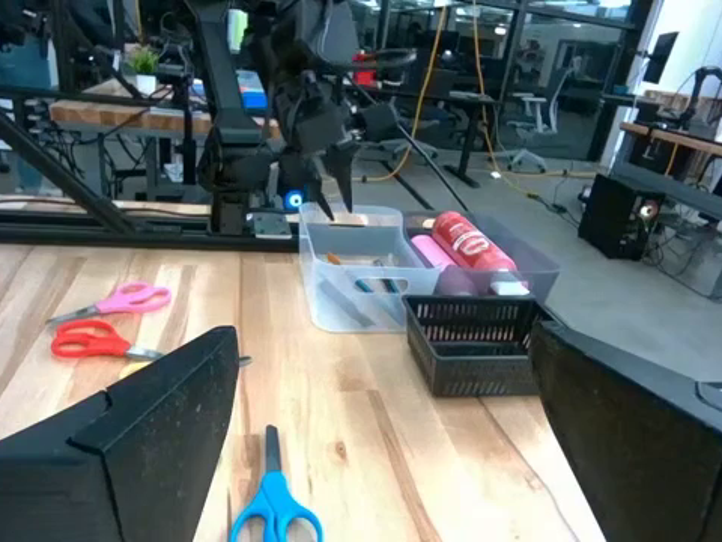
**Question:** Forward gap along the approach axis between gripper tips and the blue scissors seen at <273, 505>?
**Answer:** Approximately 14.5 centimetres.

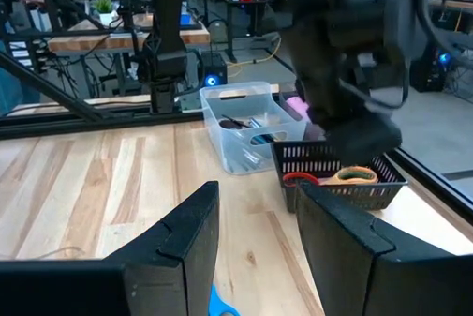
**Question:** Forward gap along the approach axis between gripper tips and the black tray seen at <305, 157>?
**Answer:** Approximately 33.4 centimetres.

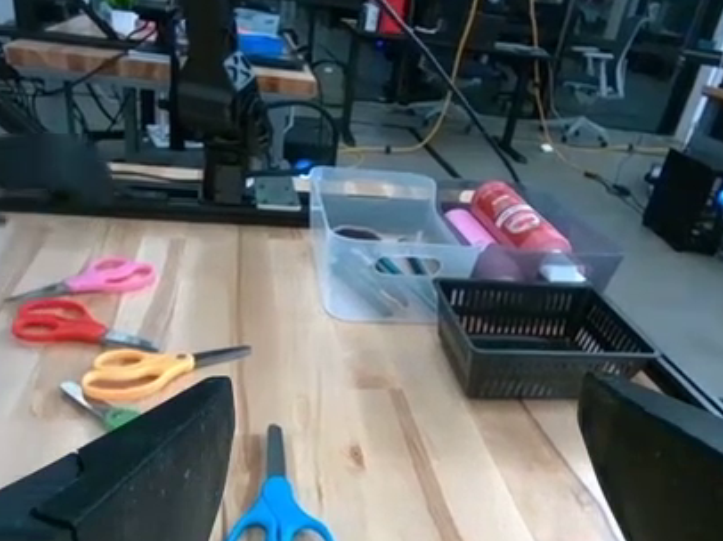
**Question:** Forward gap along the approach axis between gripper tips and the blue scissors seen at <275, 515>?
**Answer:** Approximately 16.0 centimetres.

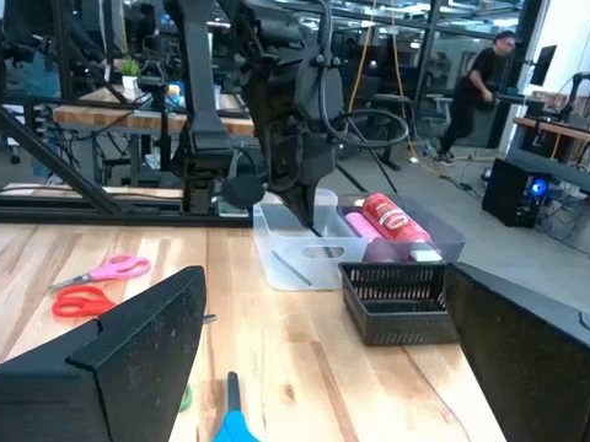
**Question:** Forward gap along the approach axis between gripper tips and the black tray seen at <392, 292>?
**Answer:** Approximately 37.0 centimetres.

